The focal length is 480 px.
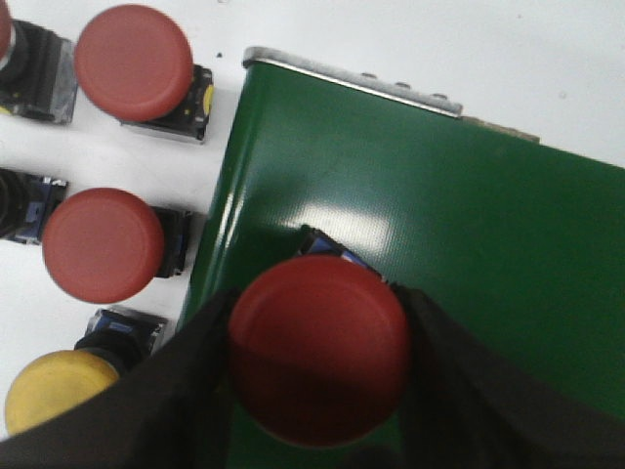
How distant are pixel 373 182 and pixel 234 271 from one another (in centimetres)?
5.8

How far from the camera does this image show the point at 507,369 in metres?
0.082

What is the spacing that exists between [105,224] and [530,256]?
0.489ft

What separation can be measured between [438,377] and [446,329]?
11mm

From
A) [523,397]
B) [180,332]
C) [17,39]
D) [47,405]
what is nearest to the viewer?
[523,397]

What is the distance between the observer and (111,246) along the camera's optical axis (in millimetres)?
157

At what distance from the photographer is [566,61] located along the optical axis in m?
0.253

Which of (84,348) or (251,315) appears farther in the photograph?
(84,348)

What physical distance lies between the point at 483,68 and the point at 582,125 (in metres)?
0.060

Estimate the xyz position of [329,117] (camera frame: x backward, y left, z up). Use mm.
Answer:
(-170, -6, 34)

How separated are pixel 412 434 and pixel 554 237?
0.105 meters

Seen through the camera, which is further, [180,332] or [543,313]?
[543,313]

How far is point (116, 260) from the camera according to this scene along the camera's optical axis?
6.17 inches

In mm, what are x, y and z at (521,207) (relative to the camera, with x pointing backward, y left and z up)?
(-177, -77, 2)

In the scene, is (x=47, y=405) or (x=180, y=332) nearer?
(x=180, y=332)

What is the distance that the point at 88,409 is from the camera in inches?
2.69

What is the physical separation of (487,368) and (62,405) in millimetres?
137

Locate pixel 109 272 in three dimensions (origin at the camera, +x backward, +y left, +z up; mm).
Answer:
(-156, 66, -19)

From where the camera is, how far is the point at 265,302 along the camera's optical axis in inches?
4.01

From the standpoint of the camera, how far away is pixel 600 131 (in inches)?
9.99

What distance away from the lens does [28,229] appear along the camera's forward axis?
0.203 meters

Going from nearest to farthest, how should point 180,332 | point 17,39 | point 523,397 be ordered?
point 523,397 → point 180,332 → point 17,39

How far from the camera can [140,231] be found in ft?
0.516
